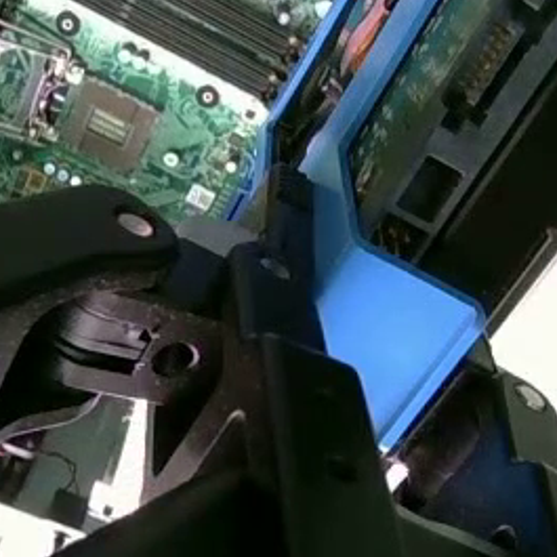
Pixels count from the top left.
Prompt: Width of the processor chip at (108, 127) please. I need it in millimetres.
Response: It's about 42 millimetres across.

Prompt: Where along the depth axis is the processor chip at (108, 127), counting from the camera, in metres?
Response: 0.426 metres or so.

